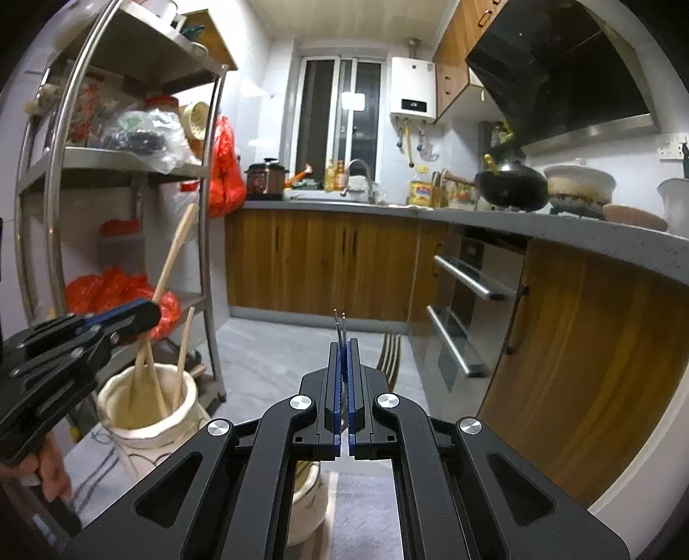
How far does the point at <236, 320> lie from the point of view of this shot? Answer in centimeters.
170.5 centimetres
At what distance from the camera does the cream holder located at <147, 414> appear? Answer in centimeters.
15.1 centimetres
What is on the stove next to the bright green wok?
The wok is black, not green; a lidded pot is next to it.
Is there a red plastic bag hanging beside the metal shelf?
Yes, there is.
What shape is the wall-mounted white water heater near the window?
It is a rectangular box shape.
